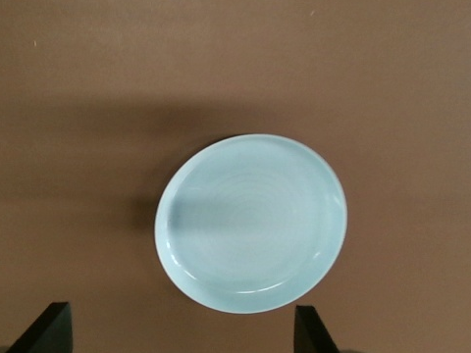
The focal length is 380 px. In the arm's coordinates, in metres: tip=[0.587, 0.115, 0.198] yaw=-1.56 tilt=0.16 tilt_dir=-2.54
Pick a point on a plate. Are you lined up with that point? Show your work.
Plate: pixel (251, 222)
Where the gripper would land: (178, 187)
Gap right in the picture ≈ 0.071 m
Gap up in the picture ≈ -0.041 m
Picture right, in the arm's axes = (cos(yaw), sin(yaw)) = (cos(-1.56), sin(-1.56)) = (0.011, -1.000)
Picture up, in the arm's axes = (-sin(yaw), cos(yaw)) = (1.000, 0.011)
Move = gap right · picture right + gap up · picture up = 0.071 · (0.011, -1.000) + (-0.041) · (1.000, 0.011) = (-0.040, -0.071) m
New position = tip + move = (0.587, 0.115) + (-0.040, -0.071) = (0.547, 0.044) m
Distance to move = √((-0.040)² + (-0.071)²) = 0.081 m
Lined up (within 0.02 m)? 0.081 ≥ 0.02, so no
